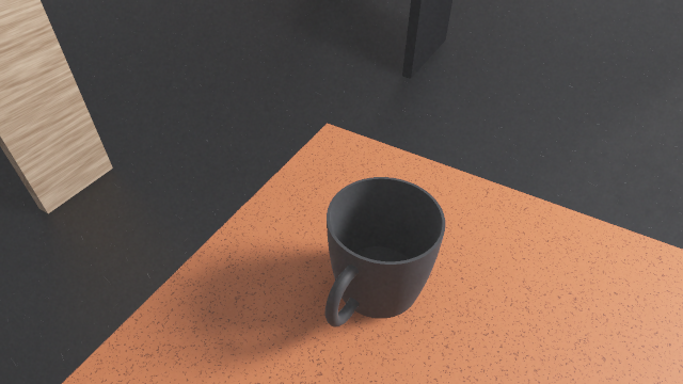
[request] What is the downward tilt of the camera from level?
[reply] 44 degrees
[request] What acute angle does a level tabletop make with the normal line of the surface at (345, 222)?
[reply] 5 degrees
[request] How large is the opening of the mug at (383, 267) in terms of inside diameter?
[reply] 91 millimeters
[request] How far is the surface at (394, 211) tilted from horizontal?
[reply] 85 degrees
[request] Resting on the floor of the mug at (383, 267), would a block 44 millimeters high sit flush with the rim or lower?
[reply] yes
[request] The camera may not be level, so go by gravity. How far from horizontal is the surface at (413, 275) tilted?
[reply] 87 degrees
